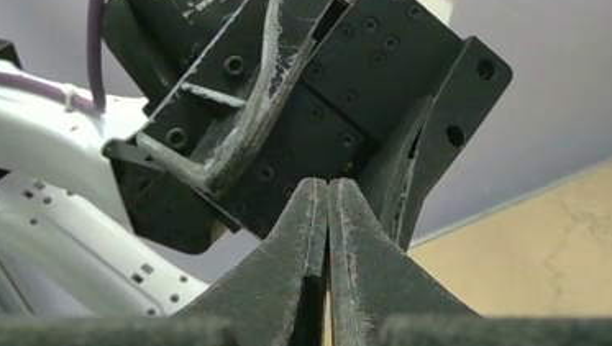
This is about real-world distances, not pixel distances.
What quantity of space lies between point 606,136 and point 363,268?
2.618ft

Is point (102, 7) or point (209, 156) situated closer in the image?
point (209, 156)

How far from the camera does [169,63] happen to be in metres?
0.310

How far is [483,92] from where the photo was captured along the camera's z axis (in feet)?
0.785

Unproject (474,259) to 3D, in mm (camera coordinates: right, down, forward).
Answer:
(169, 86, 714)

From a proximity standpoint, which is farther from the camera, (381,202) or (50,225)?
(50,225)

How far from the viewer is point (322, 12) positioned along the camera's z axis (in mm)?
221

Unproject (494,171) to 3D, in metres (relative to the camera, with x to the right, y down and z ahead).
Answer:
(0.218, -0.003, 0.817)

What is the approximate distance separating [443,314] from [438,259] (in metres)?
0.674

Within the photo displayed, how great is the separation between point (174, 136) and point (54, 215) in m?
0.316

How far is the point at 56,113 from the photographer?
42.3cm

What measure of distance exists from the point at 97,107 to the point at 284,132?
0.663 feet

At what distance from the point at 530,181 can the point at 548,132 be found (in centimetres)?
6.3

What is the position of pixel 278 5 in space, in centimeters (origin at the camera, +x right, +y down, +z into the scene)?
(-0.8, -5.1, 21.6)

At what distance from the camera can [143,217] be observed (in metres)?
0.382

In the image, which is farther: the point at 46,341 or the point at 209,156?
the point at 209,156

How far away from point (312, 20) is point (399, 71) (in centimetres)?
4.4

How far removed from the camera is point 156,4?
0.996 ft

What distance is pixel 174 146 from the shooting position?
0.225 meters

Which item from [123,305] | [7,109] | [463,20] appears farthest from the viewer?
[463,20]

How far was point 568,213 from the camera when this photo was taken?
2.352 feet

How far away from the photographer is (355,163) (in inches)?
9.66

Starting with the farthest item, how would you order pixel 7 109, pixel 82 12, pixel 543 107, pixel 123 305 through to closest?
pixel 543 107 → pixel 82 12 → pixel 123 305 → pixel 7 109
